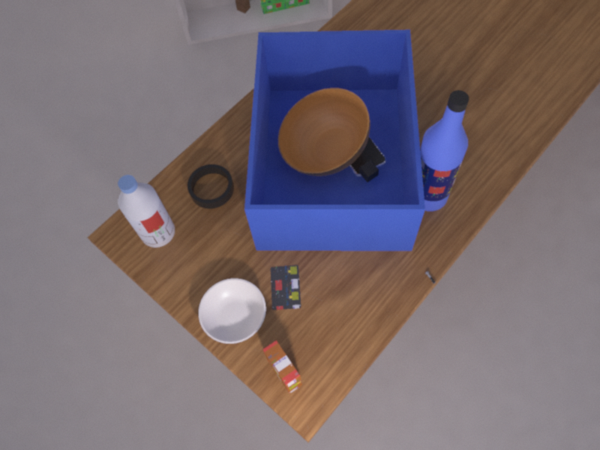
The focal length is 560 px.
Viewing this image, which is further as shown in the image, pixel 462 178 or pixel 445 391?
pixel 445 391

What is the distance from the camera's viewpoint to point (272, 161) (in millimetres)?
1183

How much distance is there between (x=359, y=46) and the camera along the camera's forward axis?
3.738ft

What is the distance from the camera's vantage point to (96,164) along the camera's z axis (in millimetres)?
2047

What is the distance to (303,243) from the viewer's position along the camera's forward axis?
1062 millimetres

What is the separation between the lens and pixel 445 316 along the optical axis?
173.3 cm

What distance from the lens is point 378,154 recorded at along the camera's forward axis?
116.9 cm

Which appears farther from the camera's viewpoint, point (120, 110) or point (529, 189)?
point (120, 110)

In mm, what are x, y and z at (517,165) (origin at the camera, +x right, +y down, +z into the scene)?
(447, -122, 1154)

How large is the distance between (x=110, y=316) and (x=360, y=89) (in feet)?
3.552

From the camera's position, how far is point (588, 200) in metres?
1.885

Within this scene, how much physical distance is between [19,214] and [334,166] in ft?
4.376

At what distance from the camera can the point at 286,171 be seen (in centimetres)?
117.1

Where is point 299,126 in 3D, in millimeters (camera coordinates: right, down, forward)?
(-1, -209, 1194)

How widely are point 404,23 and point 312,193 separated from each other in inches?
20.24

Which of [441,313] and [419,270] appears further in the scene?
[441,313]

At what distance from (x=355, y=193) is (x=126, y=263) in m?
0.474
